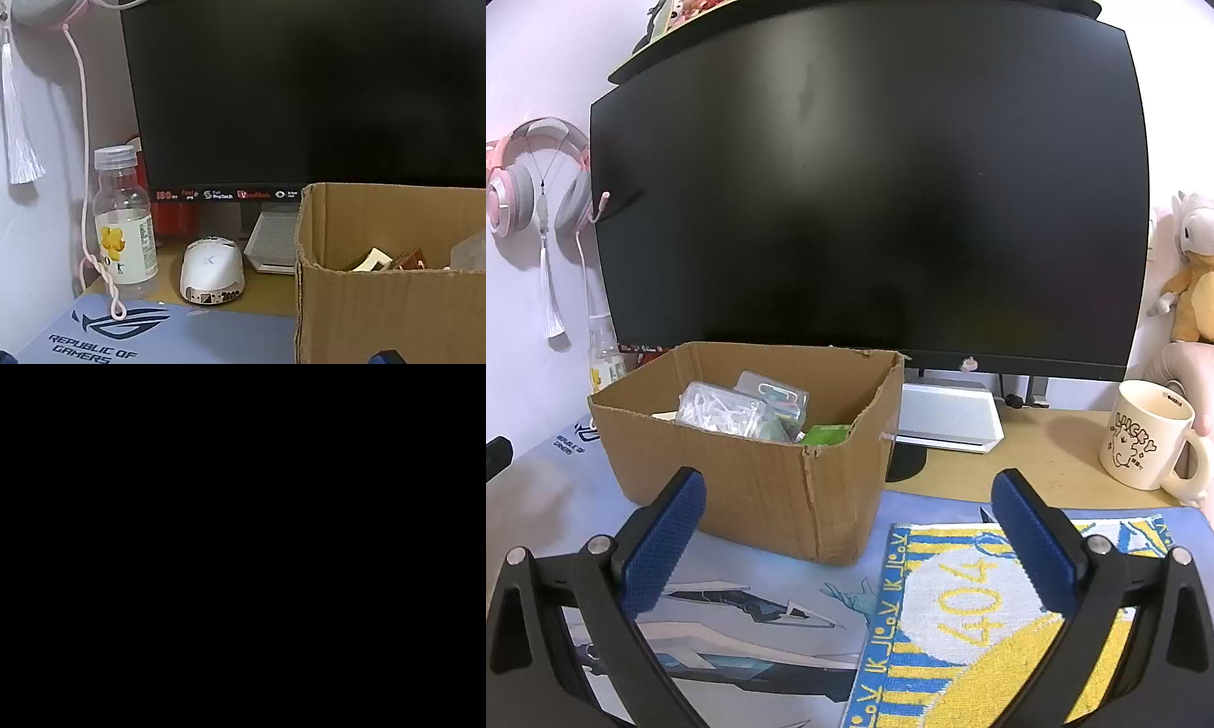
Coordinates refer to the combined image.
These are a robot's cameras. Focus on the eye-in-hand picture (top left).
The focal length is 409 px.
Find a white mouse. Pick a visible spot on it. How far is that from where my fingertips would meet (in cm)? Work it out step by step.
Where the fingertips would meet: pixel (192, 343), depth ≈ 13.1 cm
White mouse: pixel (213, 273), depth ≈ 38.0 cm
Ahead = object depth - fingertip depth = 38.0 - 13.1 = 24.9 cm
Right of the fingertips ≈ 1.9 cm
Down from the fingertips ≈ -0.1 cm
Distance = √(ahead² + right² + down²) = √(24.9² + 1.9² + (-0.1)²) = 25.0 cm
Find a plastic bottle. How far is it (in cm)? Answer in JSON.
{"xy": [124, 227], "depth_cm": 37.3}
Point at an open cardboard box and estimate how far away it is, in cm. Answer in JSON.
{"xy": [451, 332], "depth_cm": 18.2}
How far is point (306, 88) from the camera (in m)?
0.304
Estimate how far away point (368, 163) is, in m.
0.317
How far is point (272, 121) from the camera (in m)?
0.325
